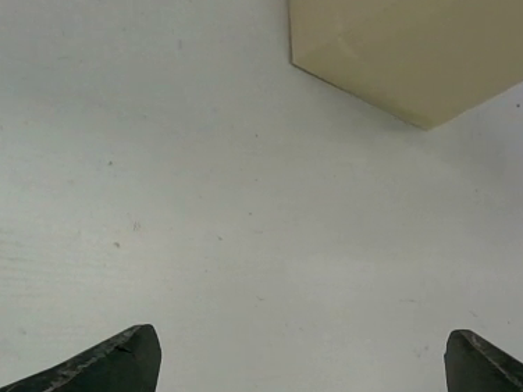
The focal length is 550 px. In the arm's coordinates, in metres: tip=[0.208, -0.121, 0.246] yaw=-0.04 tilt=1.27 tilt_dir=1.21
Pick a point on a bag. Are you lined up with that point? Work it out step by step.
Bag: at (469, 17)
Where the gripper would land, going straight down: (26, 379)
Error right in the picture ≈ 0.230 m
Error up in the picture ≈ 0.277 m
Picture right, in the arm's axes = (cos(yaw), sin(yaw)) = (cos(-0.04), sin(-0.04)) = (0.999, -0.040)
Picture up, in the arm's axes = (-sin(yaw), cos(yaw)) = (0.040, 0.999)
Move = error right × picture right + error up × picture up = 0.230 × (0.999, -0.040) + 0.277 × (0.040, 0.999) = (0.241, 0.268) m
Goal = tip + move = (0.208, -0.121) + (0.241, 0.268) = (0.449, 0.147) m
Distance to move = √(0.241² + 0.268²) = 0.360 m
Lined up (within 0.02 m)? 0.360 ≥ 0.02, so no
